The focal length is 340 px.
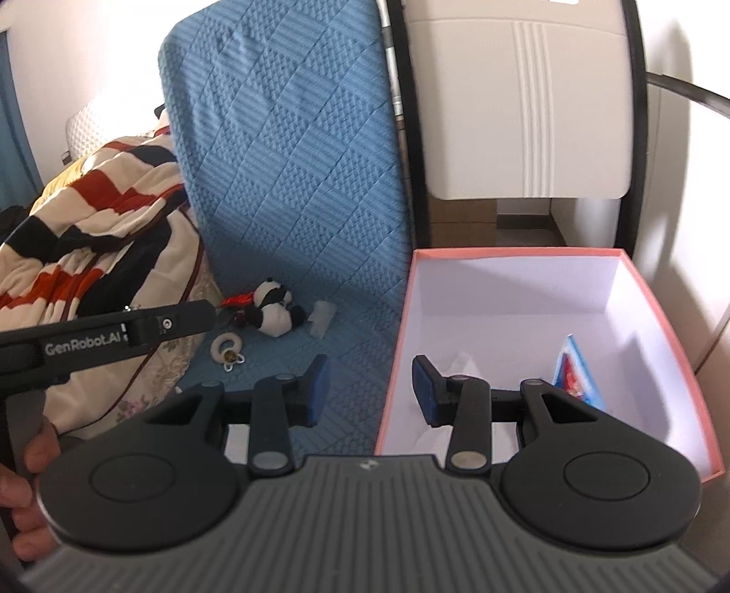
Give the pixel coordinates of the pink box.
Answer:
(662, 322)

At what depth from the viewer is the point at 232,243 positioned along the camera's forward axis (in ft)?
1.783

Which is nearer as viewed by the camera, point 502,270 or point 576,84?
point 576,84

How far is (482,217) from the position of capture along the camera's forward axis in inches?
36.59

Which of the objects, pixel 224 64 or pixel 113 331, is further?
pixel 224 64

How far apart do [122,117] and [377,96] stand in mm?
1716

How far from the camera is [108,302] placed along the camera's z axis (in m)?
0.393

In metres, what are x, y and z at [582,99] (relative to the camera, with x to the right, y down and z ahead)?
(0.268, -0.227, 0.321)

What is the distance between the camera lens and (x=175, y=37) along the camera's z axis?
1.177 ft

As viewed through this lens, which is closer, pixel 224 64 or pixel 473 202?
pixel 224 64

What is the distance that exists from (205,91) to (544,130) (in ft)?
1.559

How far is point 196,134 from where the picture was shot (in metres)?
0.444

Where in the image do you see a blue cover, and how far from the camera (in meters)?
(292, 174), 0.453 meters

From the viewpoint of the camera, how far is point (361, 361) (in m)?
0.461

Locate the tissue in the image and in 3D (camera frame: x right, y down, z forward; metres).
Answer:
[461, 365], at (0.119, 0.113, 0.423)

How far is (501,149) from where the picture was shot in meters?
0.381

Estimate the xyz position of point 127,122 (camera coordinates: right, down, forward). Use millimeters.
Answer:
(-1263, -814, 1285)

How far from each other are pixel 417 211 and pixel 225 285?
37.4 cm

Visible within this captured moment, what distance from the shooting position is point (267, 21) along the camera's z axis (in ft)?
1.109

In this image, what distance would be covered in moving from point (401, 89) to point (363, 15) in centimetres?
10.6
